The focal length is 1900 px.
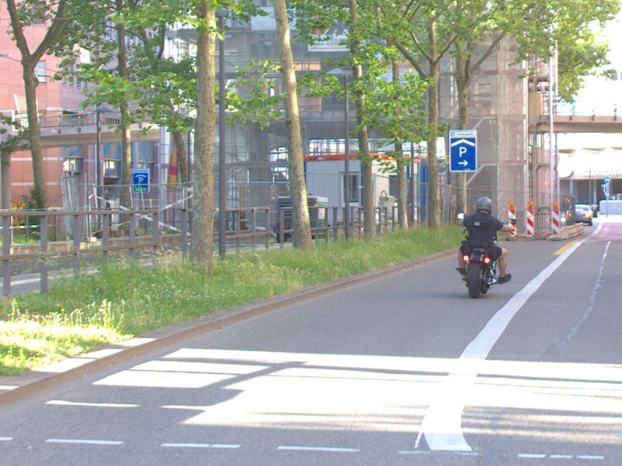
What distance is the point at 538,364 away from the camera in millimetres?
18056

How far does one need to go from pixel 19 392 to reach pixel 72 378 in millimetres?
1137

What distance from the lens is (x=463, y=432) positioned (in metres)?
12.6

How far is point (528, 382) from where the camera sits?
1631 centimetres

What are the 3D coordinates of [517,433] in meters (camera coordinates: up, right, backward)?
(-1.34, 1.38, -12.73)

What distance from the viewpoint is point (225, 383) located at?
15.8 meters

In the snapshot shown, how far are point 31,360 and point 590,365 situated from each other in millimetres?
5386

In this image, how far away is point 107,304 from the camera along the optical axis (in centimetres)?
2253

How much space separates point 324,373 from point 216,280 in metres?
11.5

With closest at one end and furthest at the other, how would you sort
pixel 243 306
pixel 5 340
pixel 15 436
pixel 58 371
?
pixel 15 436 → pixel 58 371 → pixel 5 340 → pixel 243 306

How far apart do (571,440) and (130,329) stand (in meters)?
7.76

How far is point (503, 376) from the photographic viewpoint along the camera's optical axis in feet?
55.4

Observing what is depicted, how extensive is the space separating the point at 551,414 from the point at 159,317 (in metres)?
7.79

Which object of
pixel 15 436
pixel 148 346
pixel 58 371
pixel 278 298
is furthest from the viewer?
pixel 278 298

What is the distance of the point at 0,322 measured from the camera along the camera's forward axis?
1848 cm

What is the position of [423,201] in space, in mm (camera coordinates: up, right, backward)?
(1138, 4050, -67859)

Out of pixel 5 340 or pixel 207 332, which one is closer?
pixel 5 340

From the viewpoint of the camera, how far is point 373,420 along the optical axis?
522 inches

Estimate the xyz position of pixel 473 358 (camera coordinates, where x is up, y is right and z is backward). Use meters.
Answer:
(-1.22, 1.60, -18.64)

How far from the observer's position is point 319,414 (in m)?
13.6

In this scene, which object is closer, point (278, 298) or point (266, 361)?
point (266, 361)

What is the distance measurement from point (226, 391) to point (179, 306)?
8.29m

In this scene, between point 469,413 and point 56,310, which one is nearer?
point 469,413
